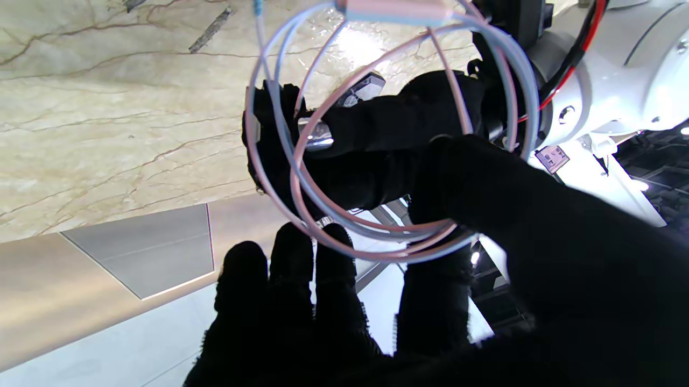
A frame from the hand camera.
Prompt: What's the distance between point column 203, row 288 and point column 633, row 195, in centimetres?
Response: 369.6 centimetres

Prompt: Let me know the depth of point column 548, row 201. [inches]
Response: 2.4 inches

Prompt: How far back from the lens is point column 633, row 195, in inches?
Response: 106.8 inches

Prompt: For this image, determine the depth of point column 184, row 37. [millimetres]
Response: 228 millimetres

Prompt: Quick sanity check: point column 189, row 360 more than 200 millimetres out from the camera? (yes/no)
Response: yes

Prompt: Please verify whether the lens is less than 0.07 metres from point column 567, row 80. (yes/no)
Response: no

